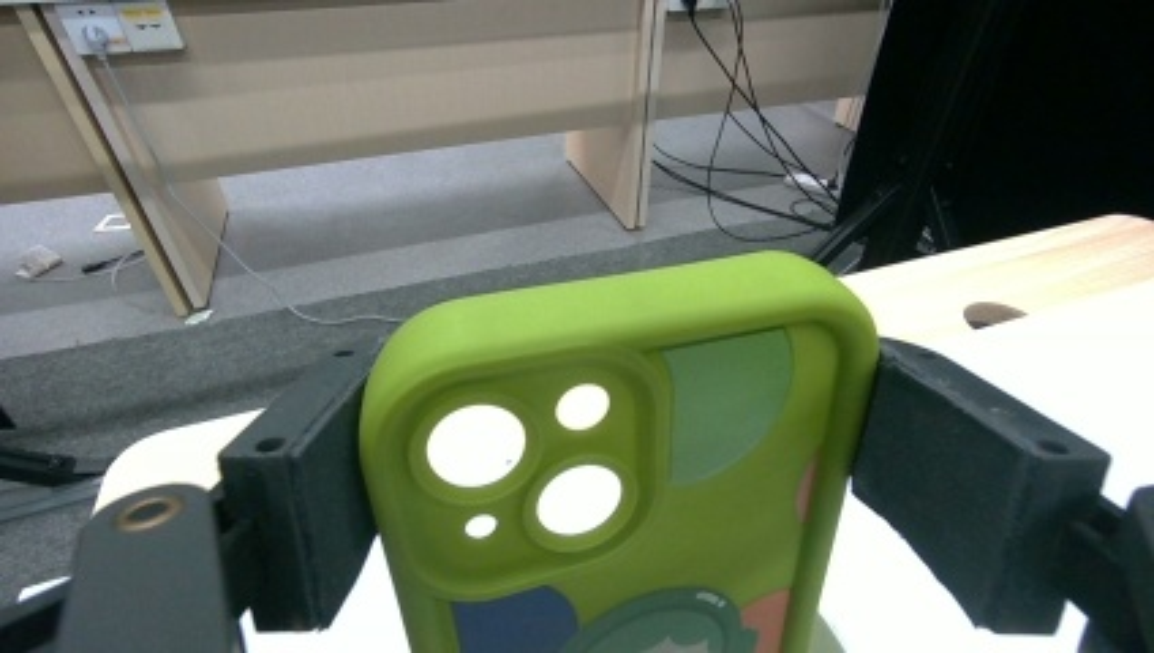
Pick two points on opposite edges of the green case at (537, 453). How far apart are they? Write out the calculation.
Physical size ≈ 7.2 cm
Opposite edges: (363, 453), (853, 453)
Size in the image = 853 - 363 = 490 px
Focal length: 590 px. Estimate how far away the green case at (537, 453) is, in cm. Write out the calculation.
Depth = focal length · physical size / size in the image = 590 · 7.2 / 490 = 8.7 cm
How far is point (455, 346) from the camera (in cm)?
7.3
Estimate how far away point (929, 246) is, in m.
1.380
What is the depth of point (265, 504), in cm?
6.6
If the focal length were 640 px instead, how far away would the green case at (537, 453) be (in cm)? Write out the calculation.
Depth = focal length · physical size / size in the image = 640 · 7.2 / 490 = 9.4 cm
